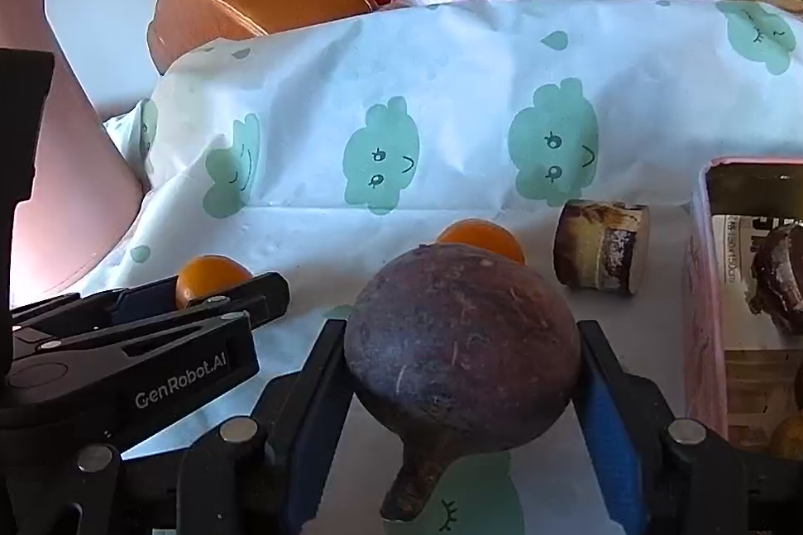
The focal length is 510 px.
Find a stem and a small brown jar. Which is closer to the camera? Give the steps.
Stem: pixel (461, 360), depth ≈ 8.7 cm
Small brown jar: pixel (602, 248), depth ≈ 17.2 cm
Depths: 8.7 < 17.2
Answer: stem
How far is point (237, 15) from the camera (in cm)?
103.8
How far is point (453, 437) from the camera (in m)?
0.087
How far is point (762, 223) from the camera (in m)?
0.175
